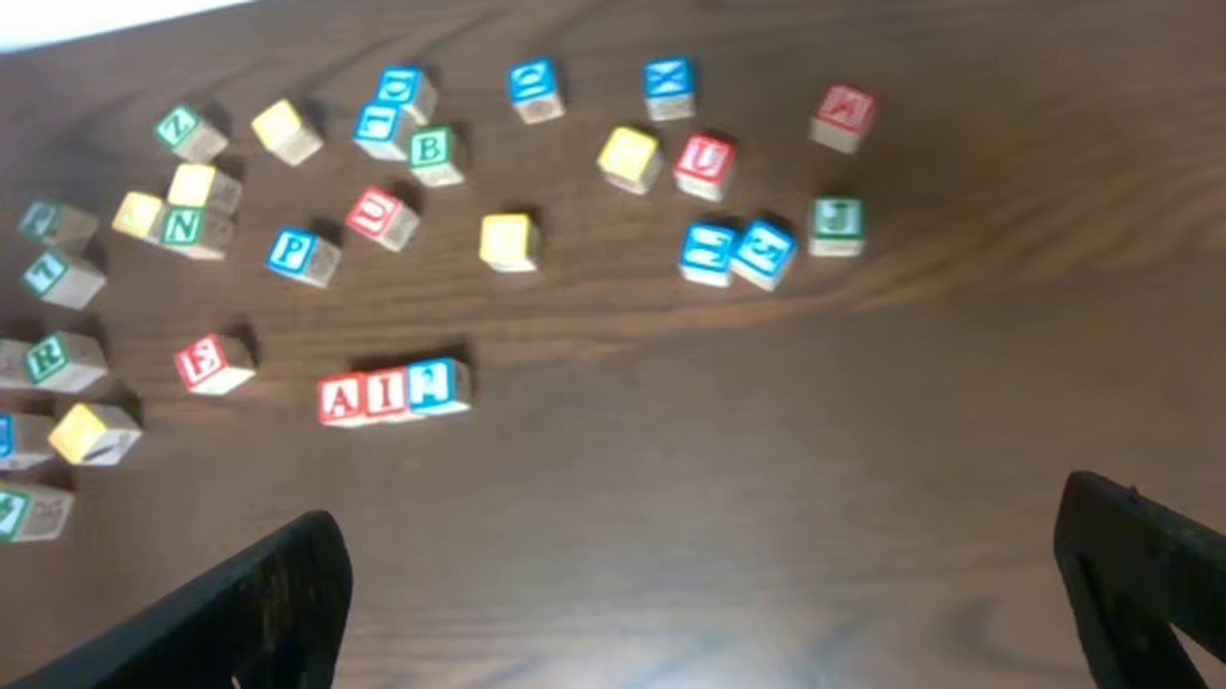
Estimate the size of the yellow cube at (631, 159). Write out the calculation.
Physical size: about 3.9 cm
Edges: (605, 146), (657, 172)
Size in the image = sqrt((657 - 605)^2 + (172 - 146)^2) = 58 px
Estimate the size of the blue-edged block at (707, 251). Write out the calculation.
Physical size: about 3.6 cm
Edges: (702, 281), (712, 226)
Size in the image = sqrt((712 - 702)^2 + (281 - 226)^2) = 56 px
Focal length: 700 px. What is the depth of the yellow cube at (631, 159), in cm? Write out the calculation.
Distance = focal length * physical size / size in the image = 700 * 3.9 / 58 = 47.1 cm
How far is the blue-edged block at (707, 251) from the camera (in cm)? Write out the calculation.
Distance = focal length * physical size / size in the image = 700 * 3.6 / 56 = 45.0 cm
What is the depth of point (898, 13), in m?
0.509
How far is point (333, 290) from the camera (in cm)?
50.1
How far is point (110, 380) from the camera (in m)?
0.502
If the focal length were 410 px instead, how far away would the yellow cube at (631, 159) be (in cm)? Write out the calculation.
Distance = focal length * physical size / size in the image = 410 * 3.9 / 58 = 27.6 cm
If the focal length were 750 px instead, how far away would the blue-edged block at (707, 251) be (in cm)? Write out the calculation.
Distance = focal length * physical size / size in the image = 750 * 3.6 / 56 = 48.2 cm
